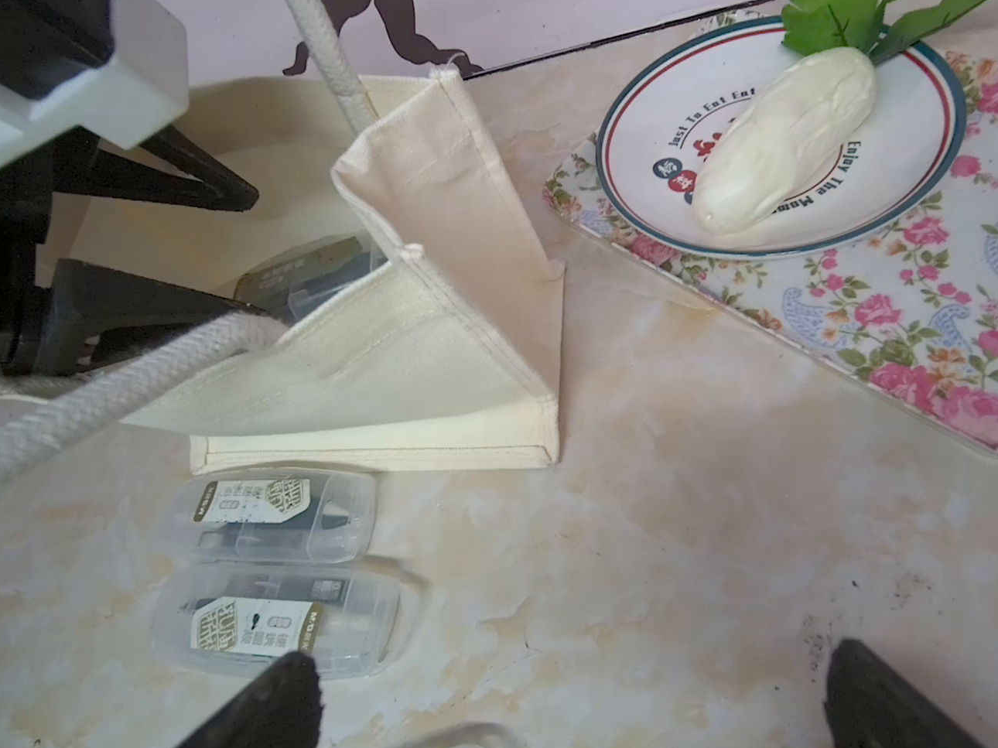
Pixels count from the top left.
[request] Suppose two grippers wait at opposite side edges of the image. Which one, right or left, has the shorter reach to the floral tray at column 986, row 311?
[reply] Right
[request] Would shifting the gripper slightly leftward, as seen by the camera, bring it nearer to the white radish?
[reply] No
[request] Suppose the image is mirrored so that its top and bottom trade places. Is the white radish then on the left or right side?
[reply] Right
